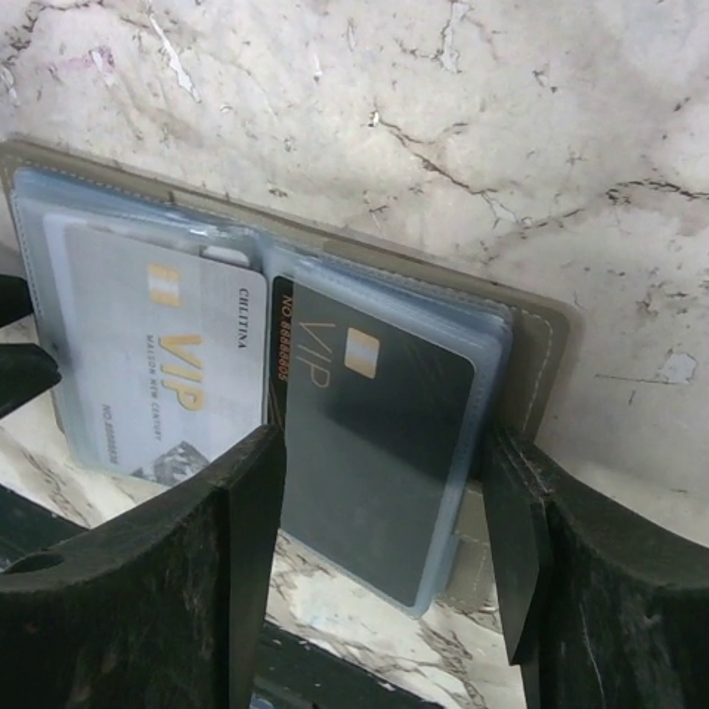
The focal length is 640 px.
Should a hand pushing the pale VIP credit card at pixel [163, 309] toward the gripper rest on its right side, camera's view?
No
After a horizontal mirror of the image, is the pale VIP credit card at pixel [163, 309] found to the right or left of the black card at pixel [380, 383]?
Right
